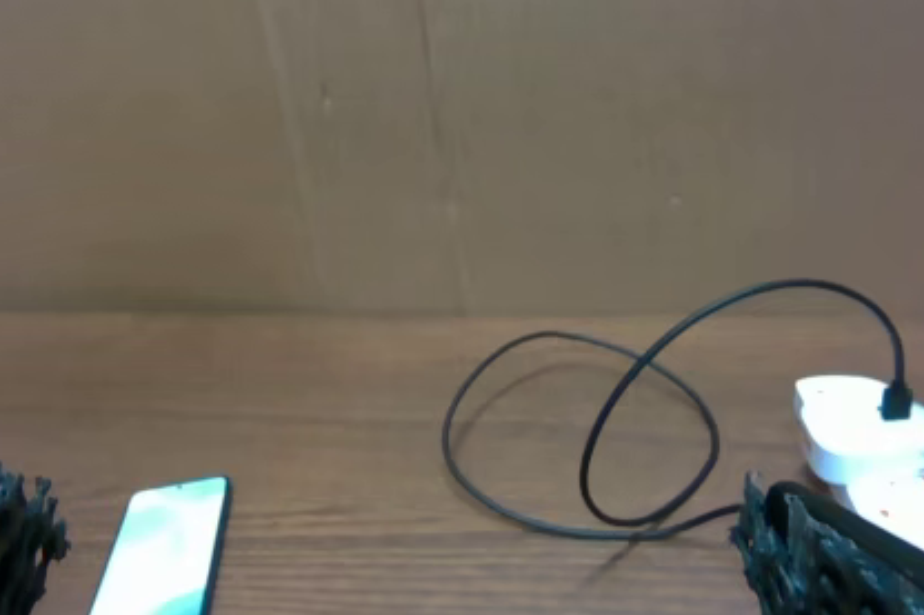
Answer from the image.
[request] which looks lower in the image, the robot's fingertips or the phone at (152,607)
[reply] the phone at (152,607)
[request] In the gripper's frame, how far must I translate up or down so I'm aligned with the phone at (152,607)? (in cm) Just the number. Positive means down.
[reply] 30.6
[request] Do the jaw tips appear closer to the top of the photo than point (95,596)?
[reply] yes
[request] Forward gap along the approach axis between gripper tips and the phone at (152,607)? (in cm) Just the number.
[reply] 23.4
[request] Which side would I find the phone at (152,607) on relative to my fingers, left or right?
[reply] left
